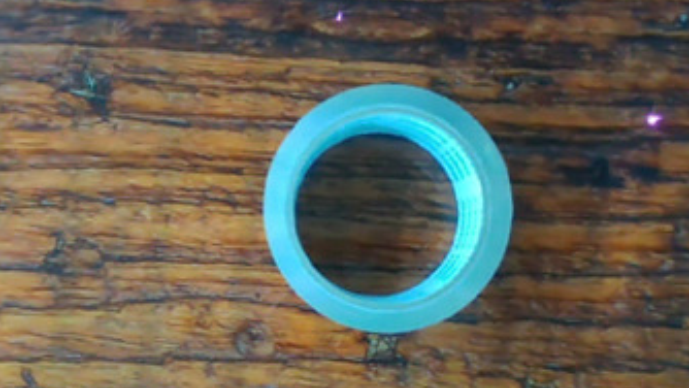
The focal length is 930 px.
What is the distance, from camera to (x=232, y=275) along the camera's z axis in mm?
425

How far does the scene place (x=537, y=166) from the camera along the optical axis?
435 mm

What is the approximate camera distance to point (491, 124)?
0.436 meters

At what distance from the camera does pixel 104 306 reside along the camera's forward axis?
0.422m

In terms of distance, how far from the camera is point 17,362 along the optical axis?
41.8 centimetres

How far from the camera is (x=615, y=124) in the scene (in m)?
0.437

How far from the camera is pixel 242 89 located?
43.2cm

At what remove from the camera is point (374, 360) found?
16.74 inches

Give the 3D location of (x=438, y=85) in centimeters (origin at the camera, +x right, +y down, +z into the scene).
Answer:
(4.3, -5.0, 43.6)

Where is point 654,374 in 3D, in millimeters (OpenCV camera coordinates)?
(143, 83, 430)

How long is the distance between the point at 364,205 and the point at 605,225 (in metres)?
0.112

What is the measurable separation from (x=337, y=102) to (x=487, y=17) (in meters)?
0.106

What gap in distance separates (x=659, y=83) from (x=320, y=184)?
0.163 metres

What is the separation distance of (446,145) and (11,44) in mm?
204

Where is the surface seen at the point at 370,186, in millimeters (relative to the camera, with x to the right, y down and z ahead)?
(12, -3, 431)

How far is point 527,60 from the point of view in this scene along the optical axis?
0.438 meters

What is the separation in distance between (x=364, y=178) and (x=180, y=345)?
0.114m

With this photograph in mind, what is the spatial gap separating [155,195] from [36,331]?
83mm
